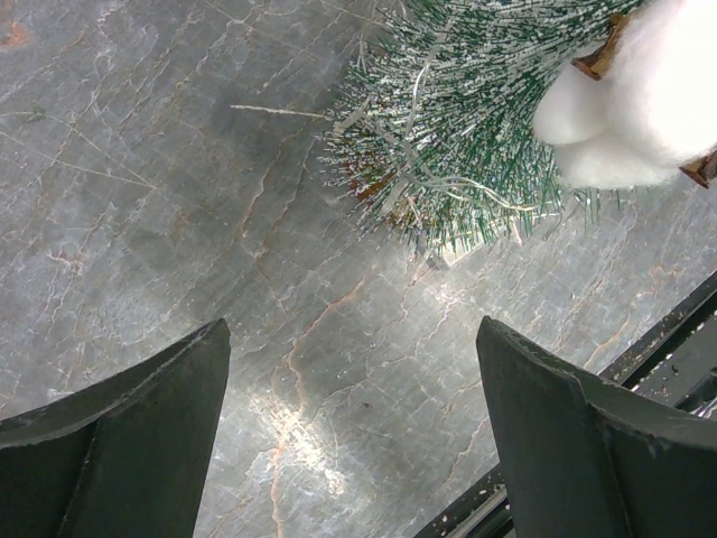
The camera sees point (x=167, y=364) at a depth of 10.5 centimeters.
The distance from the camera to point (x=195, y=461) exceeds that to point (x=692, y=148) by 2.0 centimeters.
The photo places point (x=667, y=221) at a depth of 41.1 centimeters.
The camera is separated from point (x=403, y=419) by 36.2 centimeters.
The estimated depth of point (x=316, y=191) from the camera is 34.3 centimeters.
